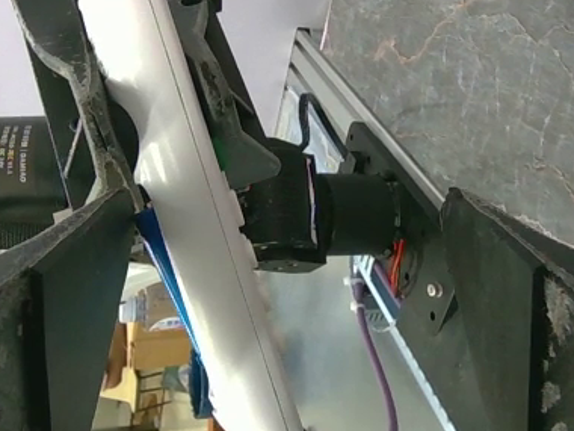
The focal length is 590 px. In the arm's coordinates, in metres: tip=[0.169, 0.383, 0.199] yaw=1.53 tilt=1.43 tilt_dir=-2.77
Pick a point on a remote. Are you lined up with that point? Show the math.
Remote: at (169, 161)
Going straight down, the gripper lands at: (286, 201)
Gap right in the image ≈ 0.005 m, ignoring height (the point only appears left of the landing spot because of the viewpoint)
Gap up in the image ≈ 0.007 m
Image right, in the arm's axes = (cos(yaw), sin(yaw)) = (cos(1.53), sin(1.53)) = (0.041, 0.999)
Image up, in the arm's axes = (-sin(yaw), cos(yaw)) = (-0.999, 0.041)
Move = gap right × image right + gap up × image up = 0.005 × (0.041, 0.999) + 0.007 × (-0.999, 0.041) = (-0.007, 0.005) m
Target = tip + move = (0.169, 0.383) + (-0.007, 0.005) = (0.162, 0.388) m
Distance to move = √((-0.007)² + 0.005²) = 0.009 m
Lined up (within 0.02 m)? 0.009 < 0.02, so yes
